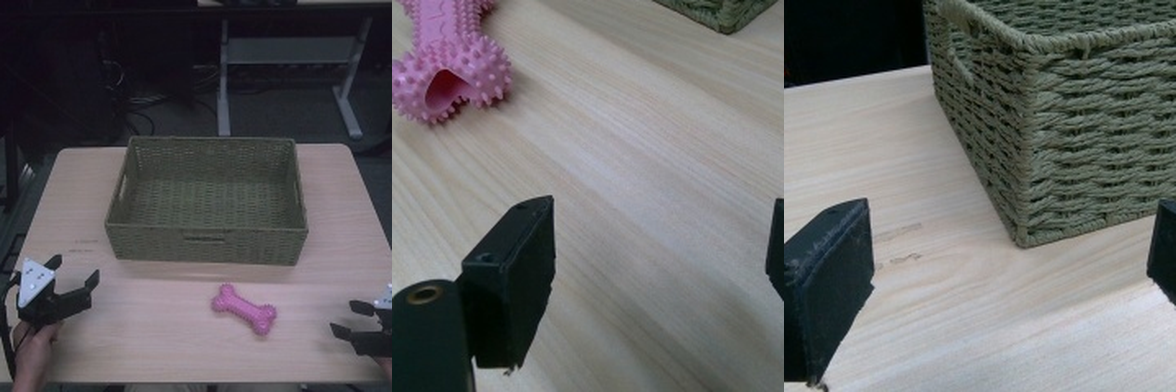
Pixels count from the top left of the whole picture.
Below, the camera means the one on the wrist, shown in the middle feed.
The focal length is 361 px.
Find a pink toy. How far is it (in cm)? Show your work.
Location: (445, 61)
Edges: (400, 59), (506, 59)
Size in pixels = 506 - 400 = 106 px
Actual size ≈ 4.7 cm
Depth = focal length * actual size / size in pixels = 361 * 4.7 / 106 = 16.0 cm
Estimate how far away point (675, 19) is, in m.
0.20
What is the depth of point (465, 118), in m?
0.18
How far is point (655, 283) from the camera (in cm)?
12.8
